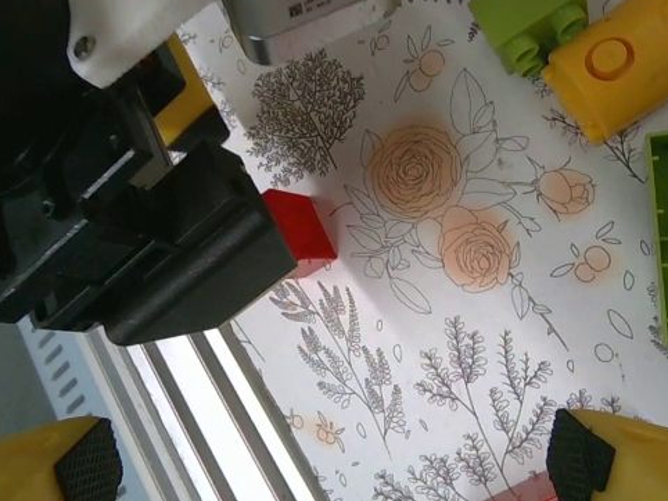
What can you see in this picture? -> I see a surface with a floral pattern, some colourful toy-like blocks near the upper right, a red block beside a black mechanical part on the left, and yellow fingertips with black pads in the lower corners.
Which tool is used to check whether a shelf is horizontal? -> A spirit level.
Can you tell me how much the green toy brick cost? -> No, I can't tell its price from a photo.
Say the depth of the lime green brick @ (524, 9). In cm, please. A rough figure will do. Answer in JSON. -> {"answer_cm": 17}
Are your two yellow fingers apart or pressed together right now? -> They are apart, with a wide gap between them.
